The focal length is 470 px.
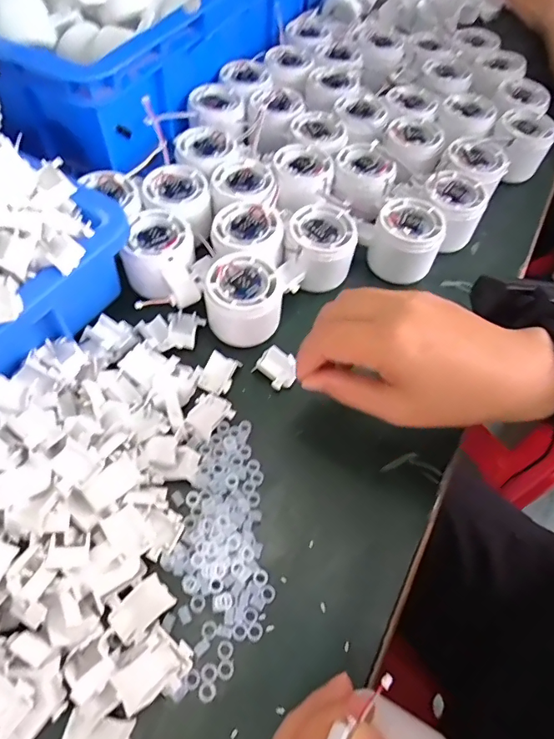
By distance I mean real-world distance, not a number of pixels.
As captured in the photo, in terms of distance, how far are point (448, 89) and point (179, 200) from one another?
0.36 meters

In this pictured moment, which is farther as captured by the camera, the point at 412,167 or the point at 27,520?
the point at 412,167

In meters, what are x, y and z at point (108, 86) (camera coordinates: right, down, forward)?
(-0.134, -0.226, 0.373)

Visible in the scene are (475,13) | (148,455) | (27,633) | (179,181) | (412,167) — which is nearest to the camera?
(27,633)

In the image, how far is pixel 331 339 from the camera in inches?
10.71

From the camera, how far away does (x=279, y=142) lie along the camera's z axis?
1.521 feet

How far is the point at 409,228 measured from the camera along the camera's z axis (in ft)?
1.29

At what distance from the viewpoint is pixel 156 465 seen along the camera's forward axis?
0.31 meters

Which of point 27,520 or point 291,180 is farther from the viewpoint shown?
point 291,180

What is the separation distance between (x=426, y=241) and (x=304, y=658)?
312mm

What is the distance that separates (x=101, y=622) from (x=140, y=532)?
5.2cm

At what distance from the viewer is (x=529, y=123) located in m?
0.48

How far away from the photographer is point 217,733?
0.804 ft

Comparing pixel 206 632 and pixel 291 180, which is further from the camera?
pixel 291 180

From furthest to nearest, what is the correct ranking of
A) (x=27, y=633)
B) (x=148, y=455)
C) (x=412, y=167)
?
(x=412, y=167), (x=148, y=455), (x=27, y=633)

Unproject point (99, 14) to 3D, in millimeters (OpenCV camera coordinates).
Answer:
(-167, -334, 439)

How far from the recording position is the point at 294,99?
19.25 inches

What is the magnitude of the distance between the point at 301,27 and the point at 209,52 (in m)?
0.17

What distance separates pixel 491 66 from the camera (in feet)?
1.80

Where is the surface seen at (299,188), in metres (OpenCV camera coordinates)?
(0.020, -0.162, 0.416)

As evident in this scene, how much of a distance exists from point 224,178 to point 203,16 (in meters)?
0.15

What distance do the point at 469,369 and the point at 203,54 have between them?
1.372ft

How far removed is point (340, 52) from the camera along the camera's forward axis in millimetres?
548
